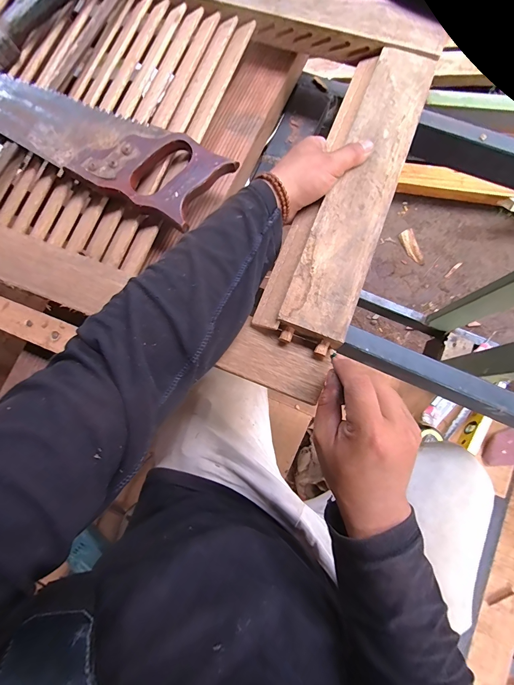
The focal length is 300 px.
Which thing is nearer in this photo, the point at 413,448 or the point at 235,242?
the point at 413,448

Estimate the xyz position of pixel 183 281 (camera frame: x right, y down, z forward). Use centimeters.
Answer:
(-6.1, -5.2, 25.2)

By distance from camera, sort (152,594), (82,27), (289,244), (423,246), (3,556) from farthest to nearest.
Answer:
(423,246) > (82,27) > (289,244) > (152,594) > (3,556)

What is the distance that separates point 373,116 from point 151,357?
0.363 metres

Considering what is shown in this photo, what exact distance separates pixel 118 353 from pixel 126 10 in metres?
0.500

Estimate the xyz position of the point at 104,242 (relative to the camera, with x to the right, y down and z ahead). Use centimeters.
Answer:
(-18.2, -11.9, 35.7)

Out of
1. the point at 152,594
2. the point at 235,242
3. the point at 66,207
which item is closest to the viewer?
the point at 152,594

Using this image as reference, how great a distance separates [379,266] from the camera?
1.554 metres

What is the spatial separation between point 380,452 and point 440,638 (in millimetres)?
168

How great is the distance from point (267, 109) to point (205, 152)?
14.9 cm

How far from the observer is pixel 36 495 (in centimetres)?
16.5

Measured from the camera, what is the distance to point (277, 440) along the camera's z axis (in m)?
0.754

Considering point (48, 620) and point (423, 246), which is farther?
point (423, 246)

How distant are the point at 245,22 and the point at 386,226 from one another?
1.402 metres

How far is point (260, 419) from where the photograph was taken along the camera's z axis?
1.641 feet

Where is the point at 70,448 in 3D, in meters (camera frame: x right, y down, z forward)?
(-0.114, 0.065, 0.183)

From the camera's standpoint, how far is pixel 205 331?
258mm

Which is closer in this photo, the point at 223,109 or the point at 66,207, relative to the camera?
the point at 66,207

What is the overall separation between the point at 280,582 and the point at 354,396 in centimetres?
19.9

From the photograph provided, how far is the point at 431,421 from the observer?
0.668 m

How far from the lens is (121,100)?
390 millimetres

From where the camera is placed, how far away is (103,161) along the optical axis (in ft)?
1.120

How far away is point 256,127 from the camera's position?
0.411 meters
